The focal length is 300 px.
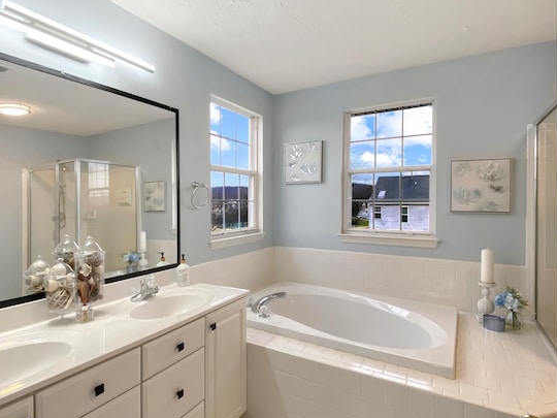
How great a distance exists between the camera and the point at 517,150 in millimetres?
2368

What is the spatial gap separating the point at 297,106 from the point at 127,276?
233 cm

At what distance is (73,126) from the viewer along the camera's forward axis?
1551 millimetres

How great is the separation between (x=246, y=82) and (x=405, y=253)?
7.13 ft

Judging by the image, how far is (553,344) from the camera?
1.86m

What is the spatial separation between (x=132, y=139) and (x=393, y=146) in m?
2.23

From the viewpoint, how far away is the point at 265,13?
1.91m

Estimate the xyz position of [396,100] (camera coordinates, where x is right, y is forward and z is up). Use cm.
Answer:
(105, 275, 97)

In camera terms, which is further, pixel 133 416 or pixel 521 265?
pixel 521 265

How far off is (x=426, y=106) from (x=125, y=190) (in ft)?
8.36

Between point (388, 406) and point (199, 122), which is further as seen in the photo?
point (199, 122)

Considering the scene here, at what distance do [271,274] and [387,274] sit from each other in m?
1.19

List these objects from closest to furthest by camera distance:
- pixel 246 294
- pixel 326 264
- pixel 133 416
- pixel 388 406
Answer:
pixel 133 416
pixel 388 406
pixel 246 294
pixel 326 264

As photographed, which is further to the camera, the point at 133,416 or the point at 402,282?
the point at 402,282

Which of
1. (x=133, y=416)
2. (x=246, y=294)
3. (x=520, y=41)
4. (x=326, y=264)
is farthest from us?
(x=326, y=264)

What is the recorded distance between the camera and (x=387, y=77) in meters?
2.78

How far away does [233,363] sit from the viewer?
1.78 meters

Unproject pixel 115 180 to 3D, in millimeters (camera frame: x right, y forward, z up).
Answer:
(-956, 1750, 168)

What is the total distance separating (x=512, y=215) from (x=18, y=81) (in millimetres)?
3229

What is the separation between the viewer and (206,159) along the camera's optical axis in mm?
2434

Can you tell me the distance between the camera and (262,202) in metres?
3.18

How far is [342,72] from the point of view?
278cm

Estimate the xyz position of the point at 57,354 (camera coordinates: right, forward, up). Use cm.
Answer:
(-87, 116, -57)
